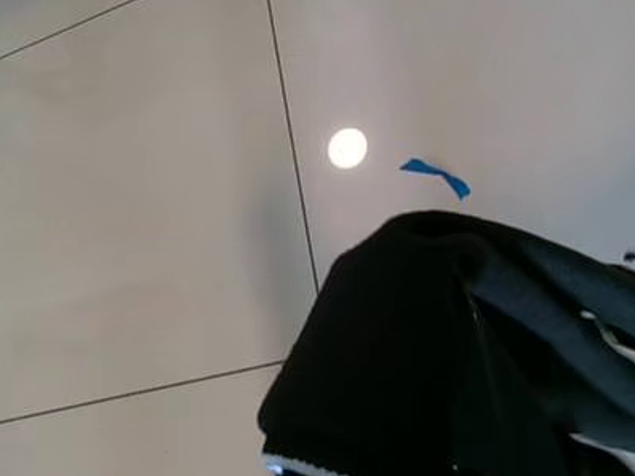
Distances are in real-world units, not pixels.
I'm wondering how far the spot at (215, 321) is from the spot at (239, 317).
0.037 m.

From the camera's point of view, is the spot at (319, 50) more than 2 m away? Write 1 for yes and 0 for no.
0

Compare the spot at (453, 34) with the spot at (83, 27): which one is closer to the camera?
The spot at (453, 34).

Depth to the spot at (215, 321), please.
0.899 m.

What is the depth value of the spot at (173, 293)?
0.928 m.

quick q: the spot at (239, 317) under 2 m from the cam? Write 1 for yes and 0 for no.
1

